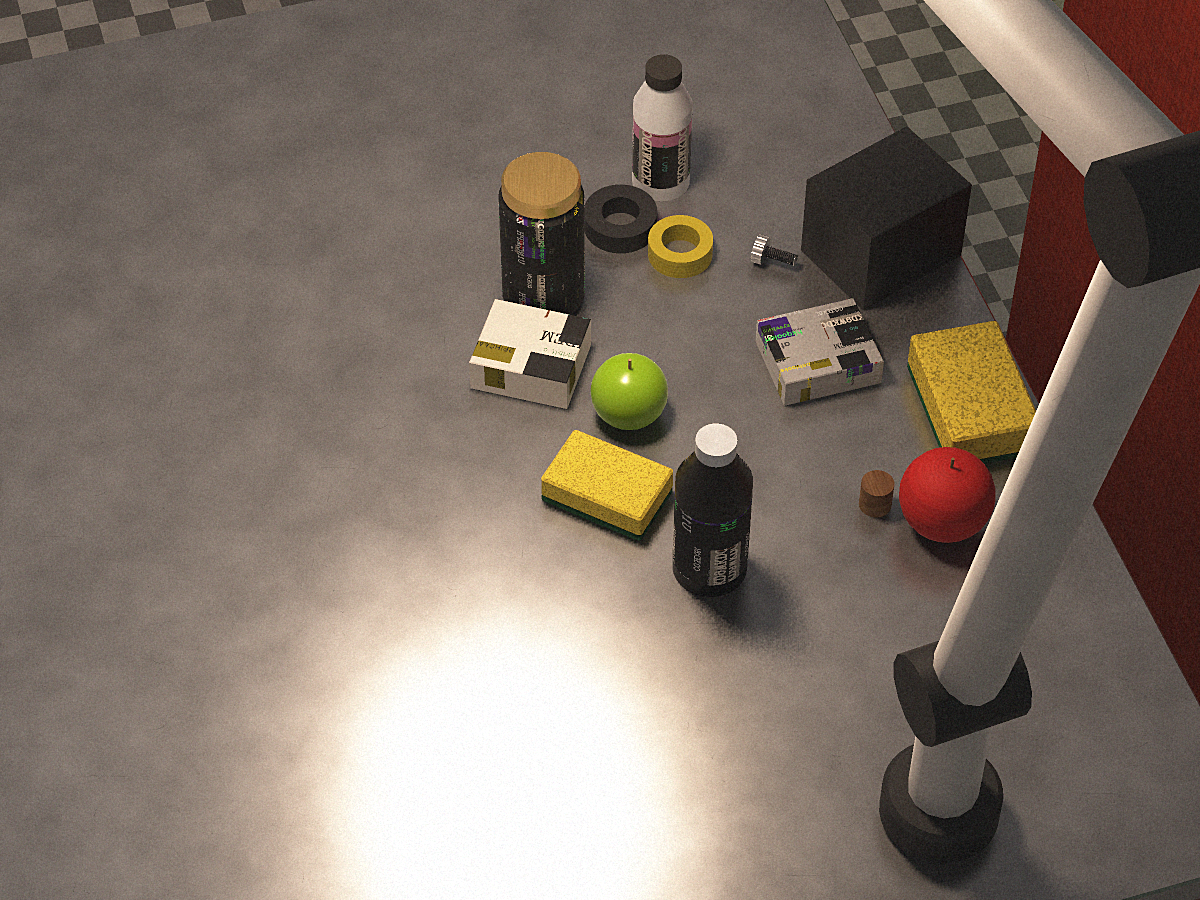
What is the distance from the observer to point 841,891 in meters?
1.942

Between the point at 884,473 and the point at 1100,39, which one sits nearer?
the point at 884,473

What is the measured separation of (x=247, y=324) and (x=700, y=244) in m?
0.378

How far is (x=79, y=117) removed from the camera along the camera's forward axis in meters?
2.420

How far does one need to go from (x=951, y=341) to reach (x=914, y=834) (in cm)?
45.2

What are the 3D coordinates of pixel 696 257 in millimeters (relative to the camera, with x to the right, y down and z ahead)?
(79, -158, 2291)

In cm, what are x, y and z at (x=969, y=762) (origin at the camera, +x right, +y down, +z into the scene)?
(25.0, 21.2, 188.5)

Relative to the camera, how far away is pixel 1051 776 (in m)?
2.001

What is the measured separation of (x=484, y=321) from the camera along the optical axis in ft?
7.456

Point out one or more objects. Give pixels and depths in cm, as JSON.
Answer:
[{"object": "bottle", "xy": [712, 515], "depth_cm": 202.1}, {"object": "sponge", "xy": [607, 485], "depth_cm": 213.0}]

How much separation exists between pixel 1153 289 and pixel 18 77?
1.359 m

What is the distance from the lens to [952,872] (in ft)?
6.401

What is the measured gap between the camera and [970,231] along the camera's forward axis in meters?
3.630

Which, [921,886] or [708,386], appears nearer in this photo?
[921,886]

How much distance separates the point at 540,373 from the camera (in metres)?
2.195

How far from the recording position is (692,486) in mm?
2015

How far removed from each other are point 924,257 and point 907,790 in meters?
0.519

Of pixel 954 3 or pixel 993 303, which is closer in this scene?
pixel 954 3
